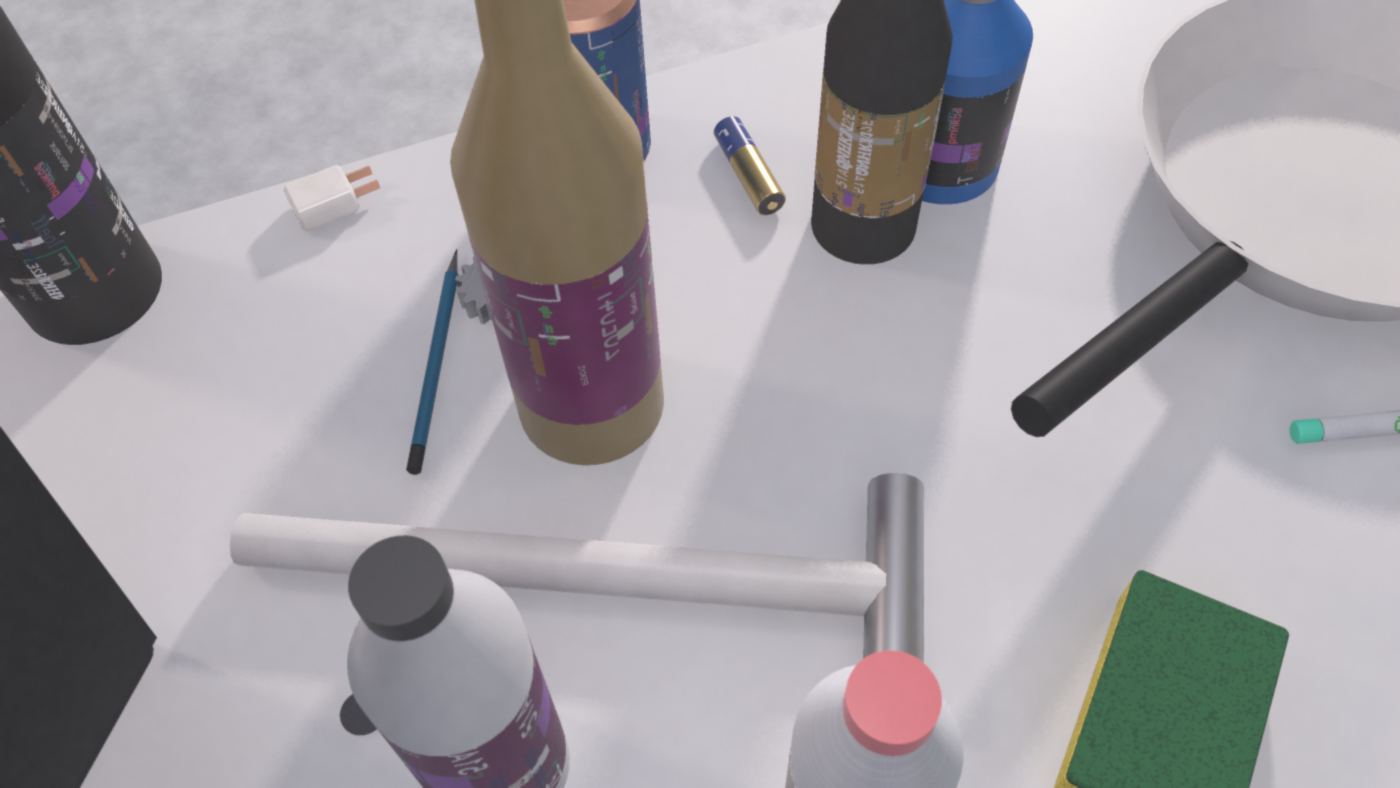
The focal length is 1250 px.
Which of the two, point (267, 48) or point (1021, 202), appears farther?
point (267, 48)

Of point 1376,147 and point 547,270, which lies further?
point 1376,147

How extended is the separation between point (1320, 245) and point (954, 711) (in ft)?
1.14

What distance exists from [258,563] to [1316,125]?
638mm

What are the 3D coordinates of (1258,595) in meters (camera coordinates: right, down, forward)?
(0.262, 0.094, 0.584)

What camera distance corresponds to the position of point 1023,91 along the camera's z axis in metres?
0.76

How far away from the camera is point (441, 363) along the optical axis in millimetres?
660

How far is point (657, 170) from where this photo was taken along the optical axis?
2.413ft

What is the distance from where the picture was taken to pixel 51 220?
0.61 meters

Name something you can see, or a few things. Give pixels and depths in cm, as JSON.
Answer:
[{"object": "pen", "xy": [433, 369], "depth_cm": 65.4}, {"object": "battery", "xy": [749, 166], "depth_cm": 71.2}]

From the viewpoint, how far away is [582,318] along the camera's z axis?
52.5 cm

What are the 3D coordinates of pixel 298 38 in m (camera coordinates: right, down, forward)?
(-0.650, -0.576, 2.020)

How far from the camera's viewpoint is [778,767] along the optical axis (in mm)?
547

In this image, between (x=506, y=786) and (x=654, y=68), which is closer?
(x=506, y=786)

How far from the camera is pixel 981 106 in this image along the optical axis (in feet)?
2.14

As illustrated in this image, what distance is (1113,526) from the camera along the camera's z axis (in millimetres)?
605

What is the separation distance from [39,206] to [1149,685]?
554 mm

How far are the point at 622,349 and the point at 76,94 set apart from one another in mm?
1754
